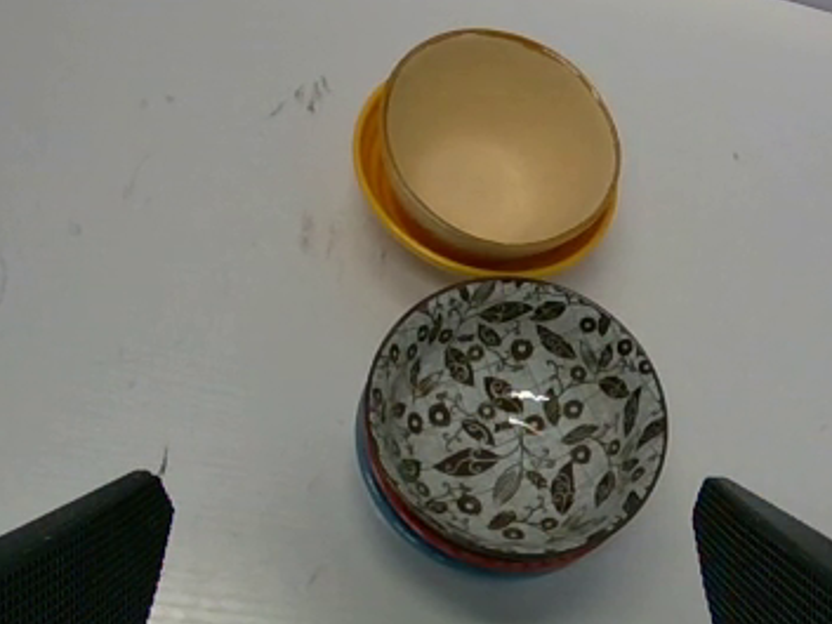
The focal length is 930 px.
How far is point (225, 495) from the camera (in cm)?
38.7
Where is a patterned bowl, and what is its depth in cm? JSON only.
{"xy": [517, 403], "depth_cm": 40.1}
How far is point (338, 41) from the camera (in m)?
0.500
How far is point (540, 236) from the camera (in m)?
0.434
